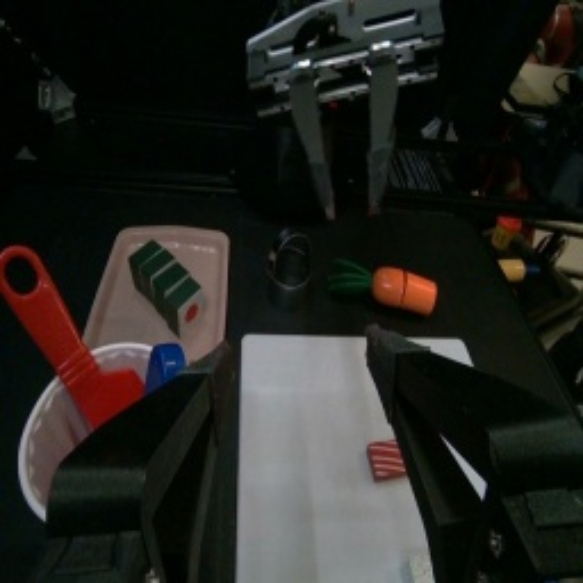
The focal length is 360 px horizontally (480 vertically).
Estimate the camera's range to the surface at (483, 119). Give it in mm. Looks like 705 millimetres.
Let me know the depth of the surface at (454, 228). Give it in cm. It's roughly 57.3 centimetres from the lens.
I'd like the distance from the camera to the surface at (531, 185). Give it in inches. That's 26.1 inches.
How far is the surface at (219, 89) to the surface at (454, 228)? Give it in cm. 44.8 centimetres
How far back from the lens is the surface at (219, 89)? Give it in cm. Maybe 64.8 centimetres.
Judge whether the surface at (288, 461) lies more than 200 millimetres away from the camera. Yes
